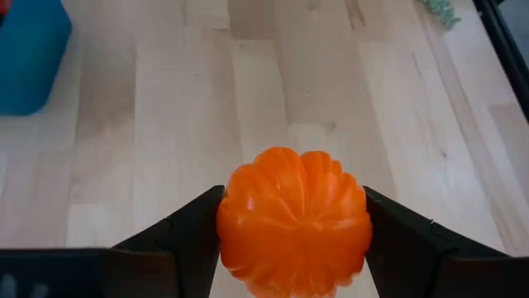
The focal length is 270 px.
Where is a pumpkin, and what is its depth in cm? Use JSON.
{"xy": [294, 228], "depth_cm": 7.1}
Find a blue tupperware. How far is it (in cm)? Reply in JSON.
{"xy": [35, 29], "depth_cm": 20.3}
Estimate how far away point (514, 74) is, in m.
0.320
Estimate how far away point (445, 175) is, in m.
0.264
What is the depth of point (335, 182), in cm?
7.9
